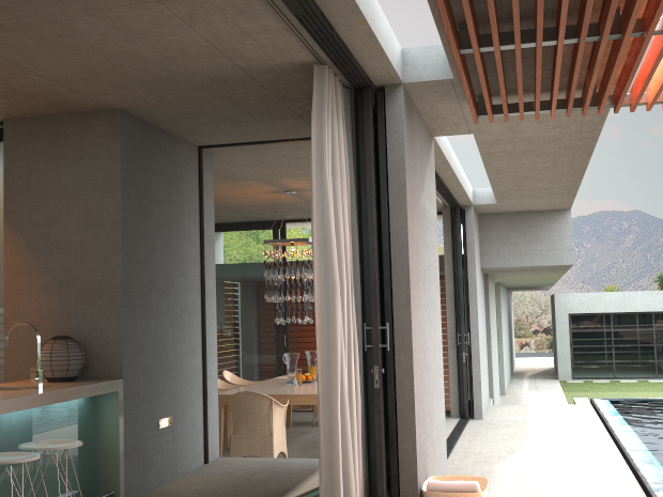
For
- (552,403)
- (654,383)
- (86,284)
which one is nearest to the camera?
(86,284)

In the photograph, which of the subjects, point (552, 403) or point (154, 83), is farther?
point (552, 403)

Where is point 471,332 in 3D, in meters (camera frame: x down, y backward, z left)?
(1.29, -14.63, -2.12)

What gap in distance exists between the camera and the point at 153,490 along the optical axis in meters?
7.39

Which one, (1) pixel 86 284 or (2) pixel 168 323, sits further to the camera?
(2) pixel 168 323

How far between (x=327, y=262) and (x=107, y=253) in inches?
79.3

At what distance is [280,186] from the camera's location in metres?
11.9

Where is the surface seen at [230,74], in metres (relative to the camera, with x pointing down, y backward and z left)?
(-1.16, -6.24, 0.67)

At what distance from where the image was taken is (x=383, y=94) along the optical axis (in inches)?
264

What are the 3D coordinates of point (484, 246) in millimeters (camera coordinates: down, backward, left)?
(-40, -16077, -2567)

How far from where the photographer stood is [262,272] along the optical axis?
1617cm

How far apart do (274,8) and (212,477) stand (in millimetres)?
4475

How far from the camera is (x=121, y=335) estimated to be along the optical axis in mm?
6999

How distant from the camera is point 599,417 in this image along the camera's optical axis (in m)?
15.2

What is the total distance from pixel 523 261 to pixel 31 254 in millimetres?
10329

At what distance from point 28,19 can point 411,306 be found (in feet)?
10.4

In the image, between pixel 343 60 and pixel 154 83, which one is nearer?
pixel 343 60

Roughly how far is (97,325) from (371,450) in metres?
2.24

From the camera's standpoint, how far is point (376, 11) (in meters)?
5.59

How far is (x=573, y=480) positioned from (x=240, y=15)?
6217 mm

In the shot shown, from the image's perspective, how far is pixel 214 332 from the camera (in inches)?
357

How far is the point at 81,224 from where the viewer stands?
23.4 feet

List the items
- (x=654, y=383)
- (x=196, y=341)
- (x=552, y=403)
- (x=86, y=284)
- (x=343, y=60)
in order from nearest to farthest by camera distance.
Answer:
(x=343, y=60), (x=86, y=284), (x=196, y=341), (x=552, y=403), (x=654, y=383)
